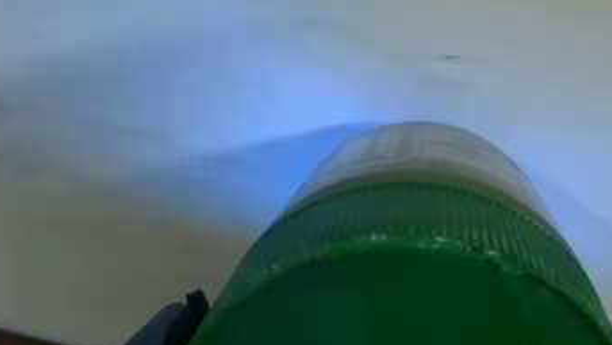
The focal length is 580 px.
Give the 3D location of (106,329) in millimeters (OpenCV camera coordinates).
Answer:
(-90, 71, 288)

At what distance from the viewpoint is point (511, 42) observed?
5.80 inches

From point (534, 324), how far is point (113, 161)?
17.8 centimetres

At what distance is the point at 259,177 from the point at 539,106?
96 millimetres

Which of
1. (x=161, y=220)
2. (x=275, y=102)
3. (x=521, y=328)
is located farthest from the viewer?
(x=161, y=220)

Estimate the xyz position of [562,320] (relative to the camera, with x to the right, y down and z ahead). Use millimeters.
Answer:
(31, 18, 67)

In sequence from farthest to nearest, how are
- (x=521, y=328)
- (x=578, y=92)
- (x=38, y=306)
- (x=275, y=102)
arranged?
1. (x=38, y=306)
2. (x=275, y=102)
3. (x=578, y=92)
4. (x=521, y=328)

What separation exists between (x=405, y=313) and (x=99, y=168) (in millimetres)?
174

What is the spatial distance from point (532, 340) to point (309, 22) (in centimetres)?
11.5

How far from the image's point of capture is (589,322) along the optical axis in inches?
2.62

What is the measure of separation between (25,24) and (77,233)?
0.299 ft

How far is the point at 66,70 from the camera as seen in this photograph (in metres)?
0.196

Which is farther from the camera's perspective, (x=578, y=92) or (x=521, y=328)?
(x=578, y=92)

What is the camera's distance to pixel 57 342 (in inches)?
12.02

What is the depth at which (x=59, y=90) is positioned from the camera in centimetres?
20.2

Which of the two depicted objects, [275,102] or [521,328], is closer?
[521,328]

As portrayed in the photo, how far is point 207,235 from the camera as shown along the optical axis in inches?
8.99

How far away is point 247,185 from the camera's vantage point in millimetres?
207

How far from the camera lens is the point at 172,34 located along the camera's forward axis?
176mm

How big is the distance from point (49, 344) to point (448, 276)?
11.13 inches

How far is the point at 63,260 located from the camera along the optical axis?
263 mm

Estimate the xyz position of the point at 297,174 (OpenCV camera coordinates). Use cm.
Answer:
(-0.2, 0.0, 19.7)

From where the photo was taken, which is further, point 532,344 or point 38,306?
point 38,306
